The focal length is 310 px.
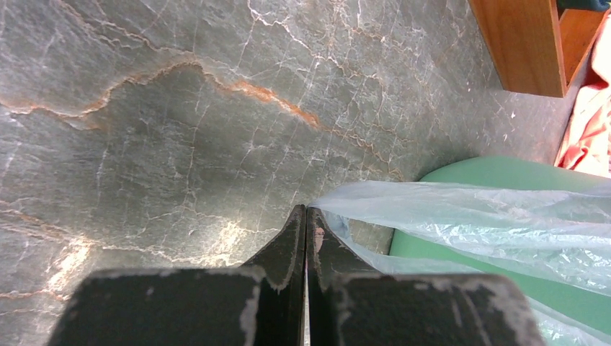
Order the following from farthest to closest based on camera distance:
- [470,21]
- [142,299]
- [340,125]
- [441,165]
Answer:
1. [441,165]
2. [470,21]
3. [340,125]
4. [142,299]

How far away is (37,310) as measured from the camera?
0.11 meters

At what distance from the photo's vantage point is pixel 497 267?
0.580 feet

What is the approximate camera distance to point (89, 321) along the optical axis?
30mm

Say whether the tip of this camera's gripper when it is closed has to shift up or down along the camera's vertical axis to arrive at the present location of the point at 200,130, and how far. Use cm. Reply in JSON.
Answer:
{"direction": "up", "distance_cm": 3.7}

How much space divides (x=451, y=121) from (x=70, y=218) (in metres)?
0.26

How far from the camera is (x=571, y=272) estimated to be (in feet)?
0.52

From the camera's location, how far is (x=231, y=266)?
0.535 ft

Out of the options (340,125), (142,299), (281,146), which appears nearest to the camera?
(142,299)

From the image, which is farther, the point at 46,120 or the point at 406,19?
the point at 406,19

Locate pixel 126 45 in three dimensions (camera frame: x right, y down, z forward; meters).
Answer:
(-0.062, -0.043, 0.104)

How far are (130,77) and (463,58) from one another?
0.23 m

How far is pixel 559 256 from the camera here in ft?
0.53

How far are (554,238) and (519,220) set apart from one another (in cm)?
1.7

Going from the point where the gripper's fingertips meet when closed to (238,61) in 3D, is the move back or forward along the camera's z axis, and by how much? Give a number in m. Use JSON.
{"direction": "back", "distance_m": 0.019}

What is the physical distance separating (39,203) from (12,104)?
1.29 inches

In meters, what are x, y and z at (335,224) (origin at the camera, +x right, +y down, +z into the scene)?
(0.013, 0.027, 0.168)

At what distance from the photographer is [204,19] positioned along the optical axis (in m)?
0.12

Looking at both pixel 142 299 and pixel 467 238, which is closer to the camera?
pixel 142 299

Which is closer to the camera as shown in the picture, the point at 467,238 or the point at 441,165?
the point at 467,238

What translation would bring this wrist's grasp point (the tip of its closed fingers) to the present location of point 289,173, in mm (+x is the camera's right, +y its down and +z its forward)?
(-9, -19, 18)

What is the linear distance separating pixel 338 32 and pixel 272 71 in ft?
0.14

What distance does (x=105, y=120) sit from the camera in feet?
0.35

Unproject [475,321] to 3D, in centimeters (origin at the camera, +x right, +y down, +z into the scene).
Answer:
(1.6, 1.4, 3.0)

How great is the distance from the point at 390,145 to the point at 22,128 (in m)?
0.19

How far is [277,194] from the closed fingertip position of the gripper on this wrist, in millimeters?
24

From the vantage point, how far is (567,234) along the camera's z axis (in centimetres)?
15.8
